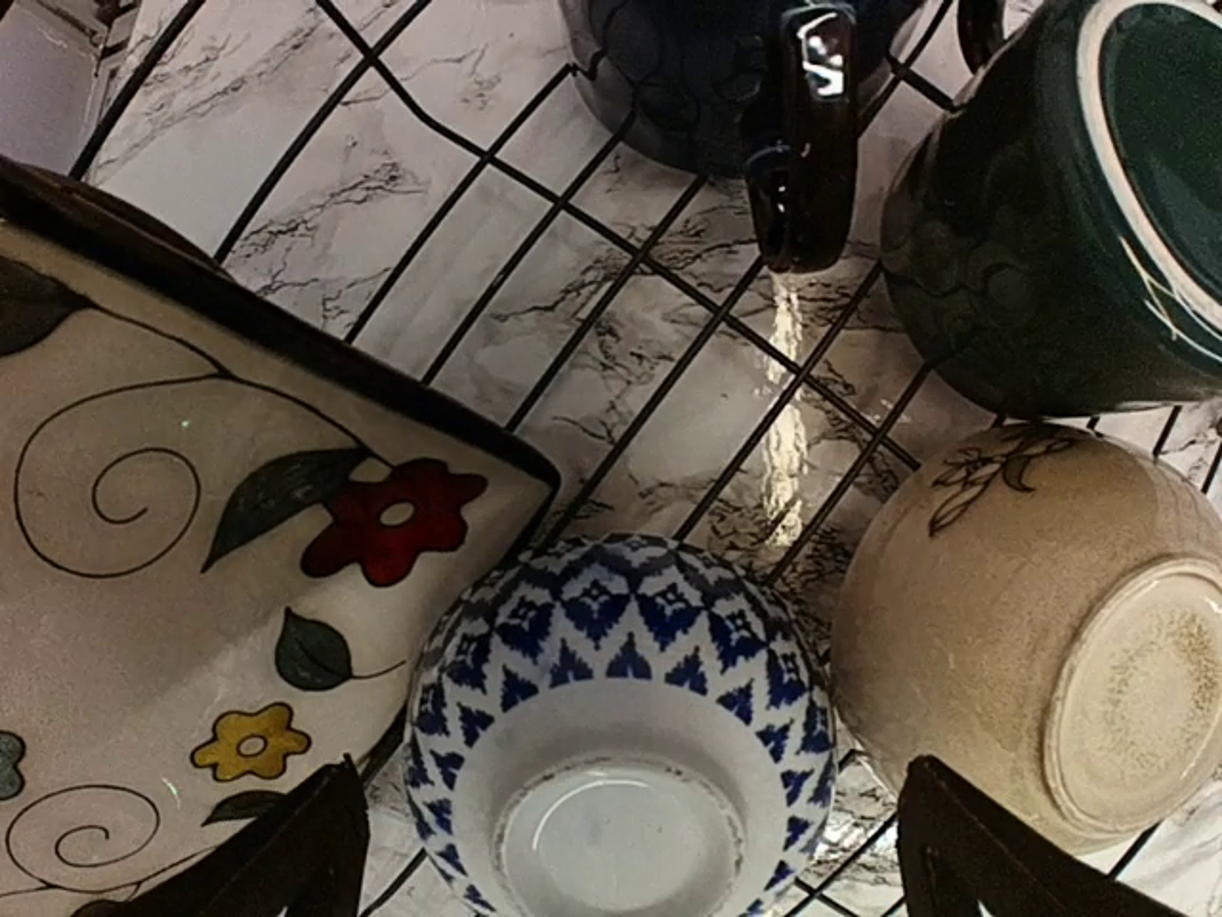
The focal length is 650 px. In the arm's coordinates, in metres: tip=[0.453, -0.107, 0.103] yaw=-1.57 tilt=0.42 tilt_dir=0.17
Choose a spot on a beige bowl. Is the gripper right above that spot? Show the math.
Beige bowl: pixel (1028, 631)
Spot straight below the gripper: (635, 766)
Gap right in the picture ≈ 0.073 m
Gap up in the picture ≈ 0.023 m
Picture right, in the arm's axes = (cos(yaw), sin(yaw)) = (cos(-1.57), sin(-1.57)) = (0.001, -1.000)
Picture up, in the arm's axes = (-sin(yaw), cos(yaw)) = (1.000, 0.001)
Move = gap right × picture right + gap up × picture up = 0.073 × (0.001, -1.000) + 0.023 × (1.000, 0.001) = (0.023, -0.073) m
New position = tip + move = (0.453, -0.107) + (0.023, -0.073) = (0.476, -0.180) m
Length of the move = √(0.023² + (-0.073)²) = 0.077 m
Lined up (within 0.02 m)? 0.077 ≥ 0.02, so no
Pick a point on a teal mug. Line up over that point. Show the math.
Teal mug: pixel (1054, 214)
Spot straight below the gripper: (635, 766)
Gap right in the picture ≈ 0.071 m
Gap up in the picture ≈ 0.093 m
Picture right, in the arm's axes = (cos(yaw), sin(yaw)) = (cos(-1.57), sin(-1.57)) = (0.001, -1.000)
Picture up, in the arm's axes = (-sin(yaw), cos(yaw)) = (1.000, 0.001)
Move = gap right × picture right + gap up × picture up = 0.071 × (0.001, -1.000) + 0.093 × (1.000, 0.001) = (0.093, -0.071) m
New position = tip + move = (0.453, -0.107) + (0.093, -0.071) = (0.546, -0.178) m
Length of the move = √(0.093² + (-0.071)²) = 0.117 m
Lined up already (within 0.02 m)? 0.117 ≥ 0.02, so no
